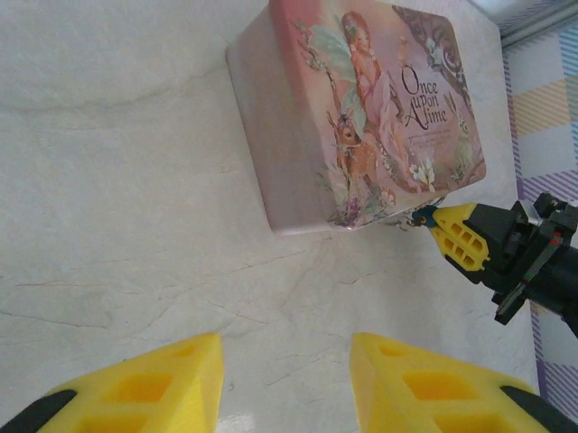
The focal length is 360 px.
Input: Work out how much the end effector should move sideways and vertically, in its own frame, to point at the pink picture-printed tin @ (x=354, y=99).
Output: right 2.1 inches, up 1.4 inches
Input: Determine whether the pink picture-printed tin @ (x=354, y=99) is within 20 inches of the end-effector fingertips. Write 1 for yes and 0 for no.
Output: 1
